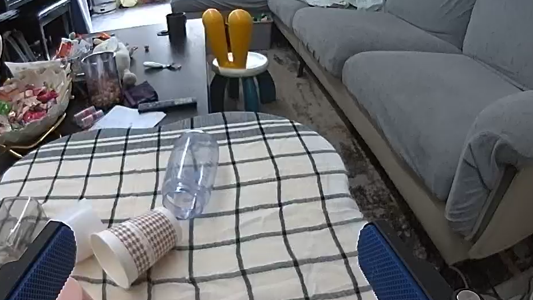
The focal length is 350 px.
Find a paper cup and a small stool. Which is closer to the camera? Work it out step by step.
Paper cup: pixel (126, 249), depth ≈ 34.4 cm
Small stool: pixel (257, 75), depth ≈ 165.9 cm
Comparison: 34.4 < 165.9
Answer: paper cup
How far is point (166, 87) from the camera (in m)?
1.049
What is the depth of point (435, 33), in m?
1.381
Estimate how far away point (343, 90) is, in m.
1.298
